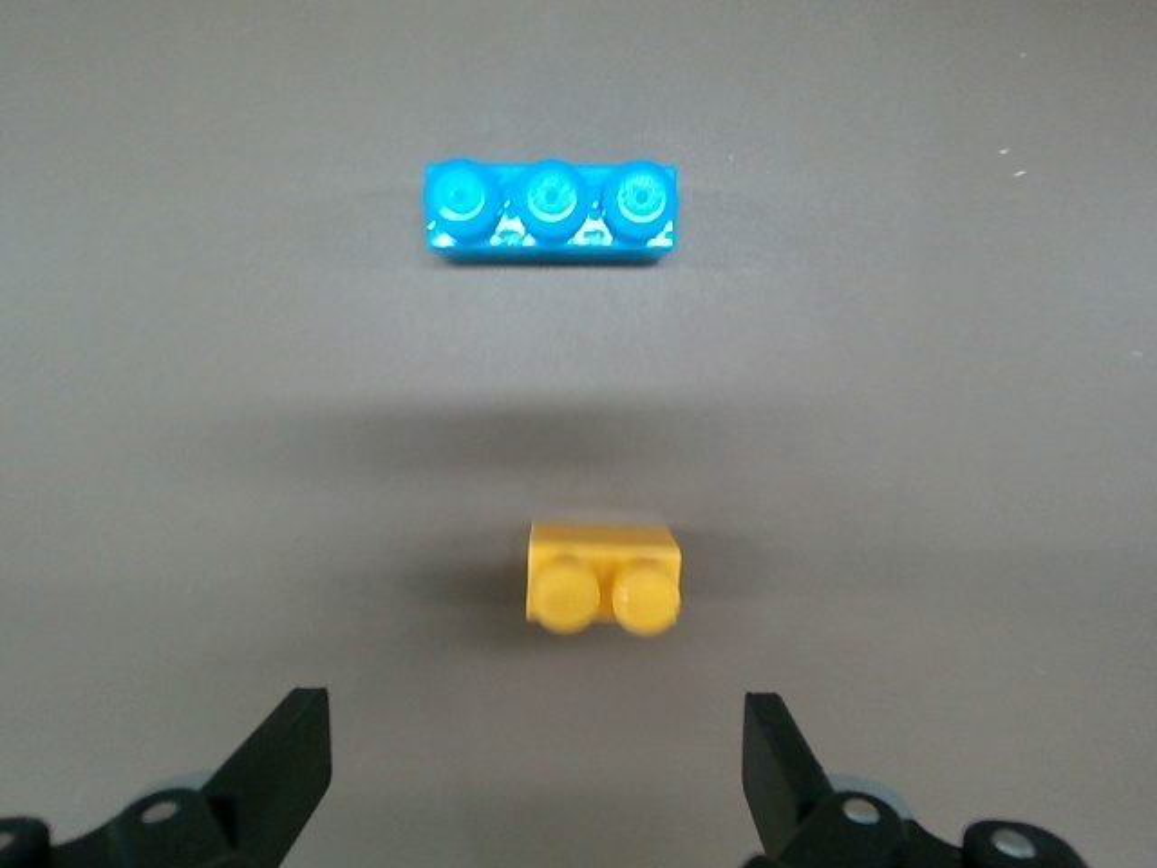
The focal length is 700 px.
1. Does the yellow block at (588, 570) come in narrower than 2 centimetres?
No.
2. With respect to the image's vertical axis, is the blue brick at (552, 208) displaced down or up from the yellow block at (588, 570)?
Up.
